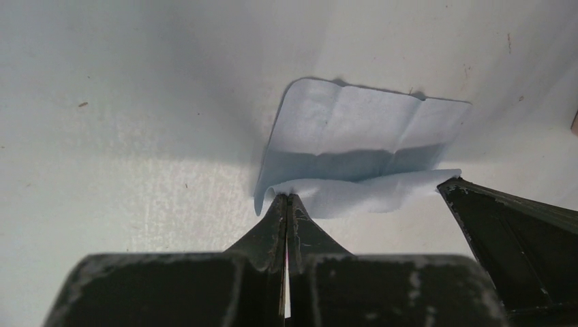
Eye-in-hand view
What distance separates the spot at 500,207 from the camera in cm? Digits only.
17.4

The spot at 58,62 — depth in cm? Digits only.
9.5

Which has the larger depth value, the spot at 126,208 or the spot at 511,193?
spot at 511,193

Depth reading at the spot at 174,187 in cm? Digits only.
14.3

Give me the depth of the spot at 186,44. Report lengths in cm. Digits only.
10.6

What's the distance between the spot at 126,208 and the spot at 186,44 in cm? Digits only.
8.4

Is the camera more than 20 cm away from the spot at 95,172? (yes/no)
no

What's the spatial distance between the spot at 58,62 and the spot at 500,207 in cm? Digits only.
22.5

